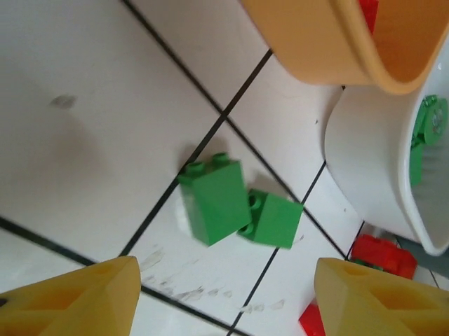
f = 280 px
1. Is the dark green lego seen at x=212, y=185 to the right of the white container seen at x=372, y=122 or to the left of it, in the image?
left
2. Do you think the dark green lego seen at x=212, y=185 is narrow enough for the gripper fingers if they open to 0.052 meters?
yes
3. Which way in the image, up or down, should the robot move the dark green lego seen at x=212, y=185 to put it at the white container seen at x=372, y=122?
up
